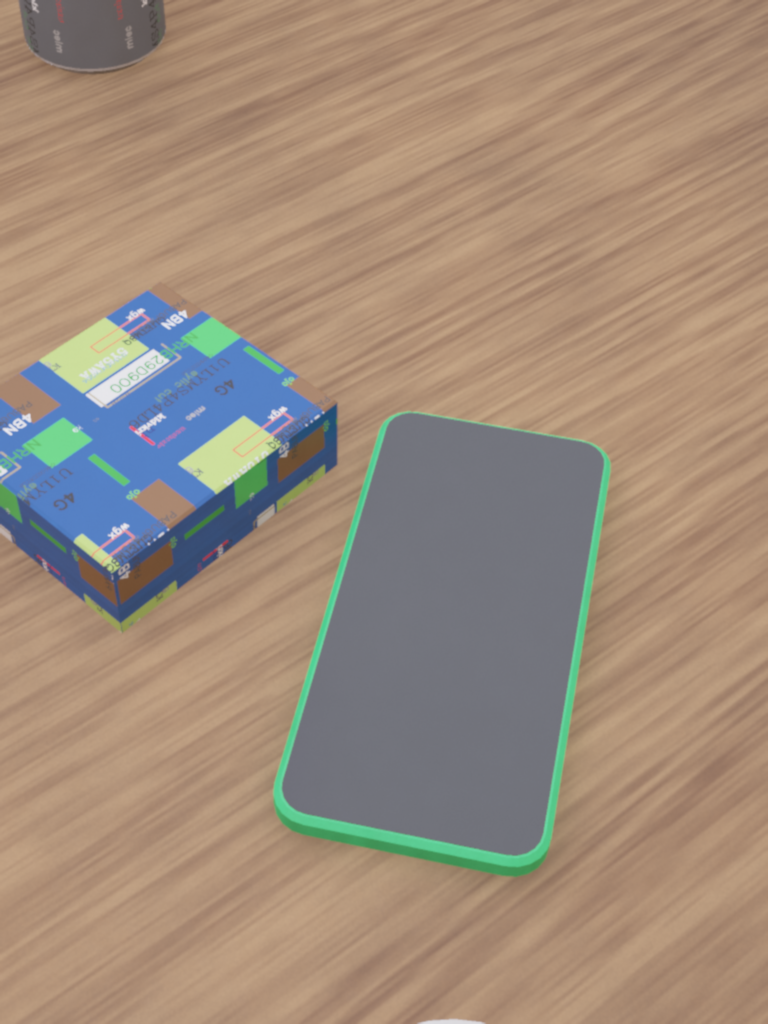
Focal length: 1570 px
(1) nearer the camera? the surface at column 563, row 124 or the phone @ column 450, row 648
Solution: The phone @ column 450, row 648 is the nearer one.
(2) nearer the camera? the surface at column 506, row 546 or the surface at column 435, row 845
Solution: The surface at column 435, row 845 is the nearer one.
(3) nearer the camera? the surface at column 121, row 858 or the surface at column 235, row 352
Solution: The surface at column 121, row 858 is the nearer one.
(4) what is distance between the phone @ column 450, row 648 and the box @ column 153, row 451
Solution: Straight line: 96 mm.
